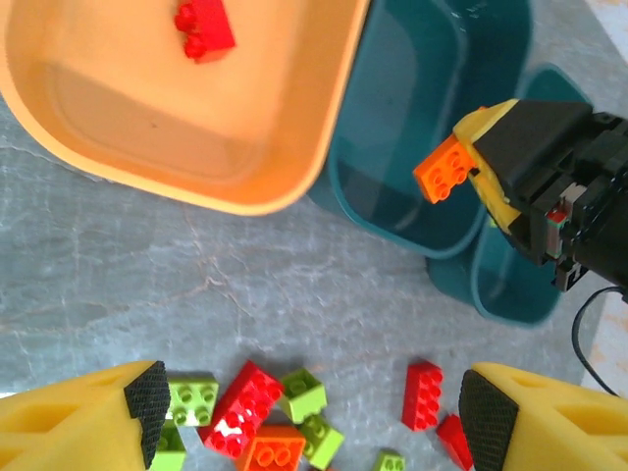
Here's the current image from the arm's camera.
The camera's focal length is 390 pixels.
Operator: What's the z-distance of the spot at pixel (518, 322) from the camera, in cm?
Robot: about 37.7 cm
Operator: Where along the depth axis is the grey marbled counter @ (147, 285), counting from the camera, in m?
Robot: about 0.255 m
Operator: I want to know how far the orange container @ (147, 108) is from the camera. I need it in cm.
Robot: about 23.8 cm
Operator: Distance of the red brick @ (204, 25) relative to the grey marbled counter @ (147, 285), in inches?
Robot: about 6.5 in
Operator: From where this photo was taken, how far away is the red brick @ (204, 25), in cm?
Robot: about 21.9 cm
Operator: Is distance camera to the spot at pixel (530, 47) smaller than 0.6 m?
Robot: yep
